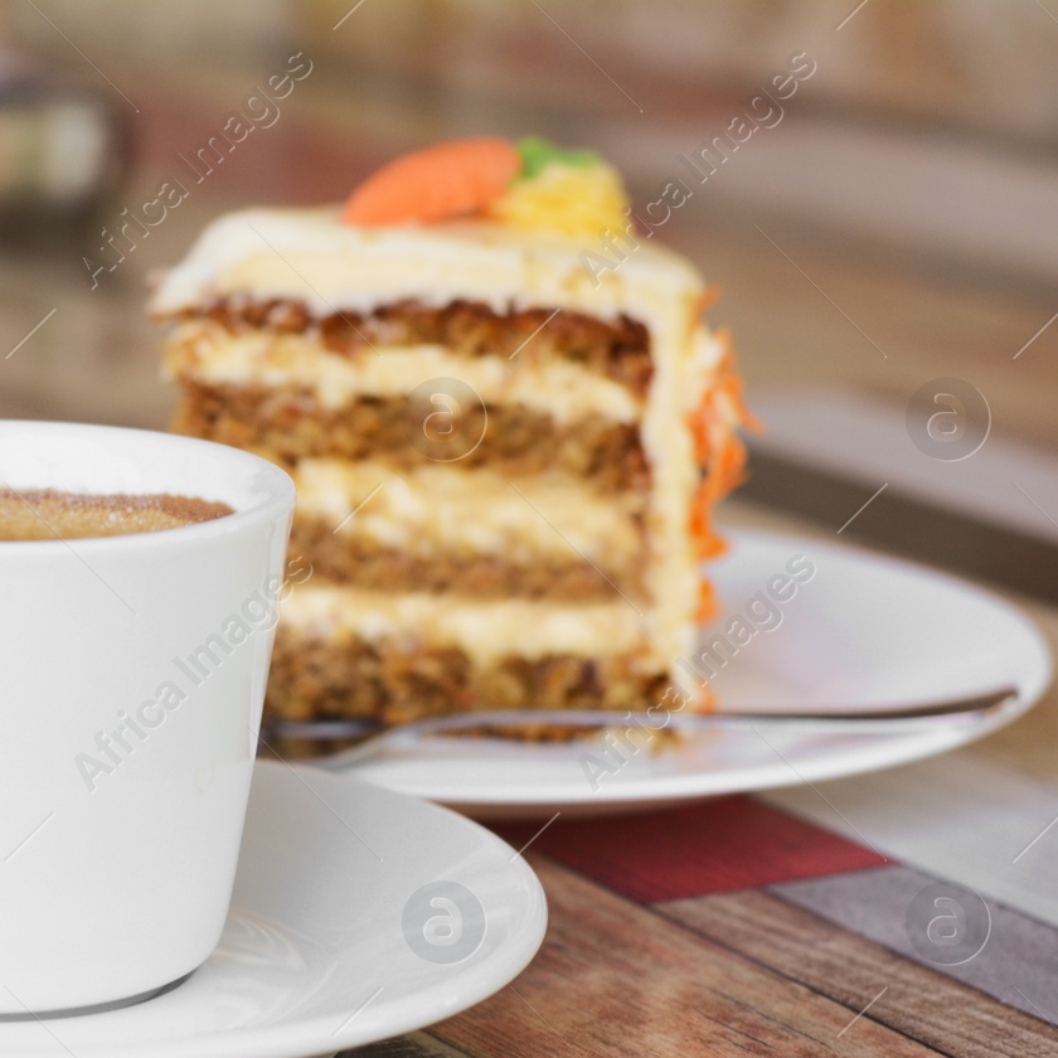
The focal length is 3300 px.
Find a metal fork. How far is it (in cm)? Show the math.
Position in the image: (682, 722)
Opposite edges: (263, 734), (1014, 698)
Apparent size = √((1014 - 263)² + (734 - 698)²) = 752 px
Actual size ≈ 12.7 cm
Distance = focal length × actual size / apparent size = 3300 × 12.7 / 752 = 55.7 cm
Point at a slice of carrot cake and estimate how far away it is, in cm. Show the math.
Position in the image: (467, 430)
Opposite edges: (350, 200), (616, 708)
Apparent size = √((616 - 350)² + (708 - 200)²) = 573 px
Actual size ≈ 11.3 cm
Distance = focal length × actual size / apparent size = 3300 × 11.3 / 573 = 65.1 cm
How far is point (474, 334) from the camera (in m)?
0.64
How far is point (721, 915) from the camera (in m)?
0.50
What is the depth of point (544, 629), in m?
0.67
